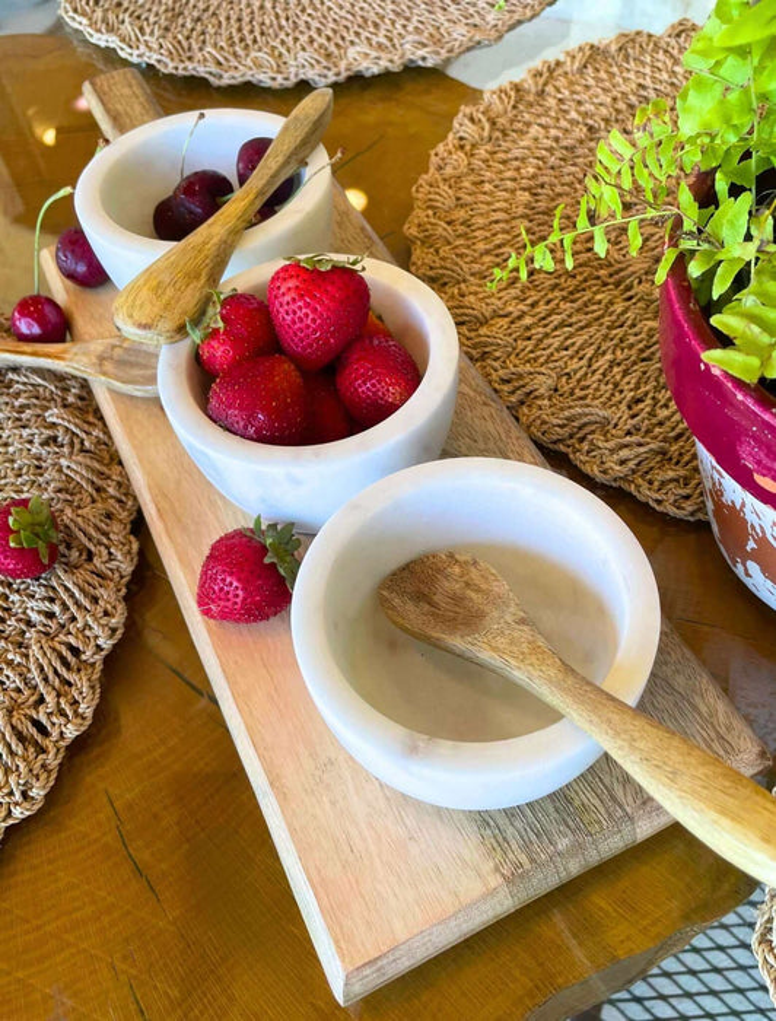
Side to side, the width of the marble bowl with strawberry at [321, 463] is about 8.9 cm.
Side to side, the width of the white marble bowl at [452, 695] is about 10.7 cm.
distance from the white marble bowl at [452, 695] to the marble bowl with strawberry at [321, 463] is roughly 8.2 cm
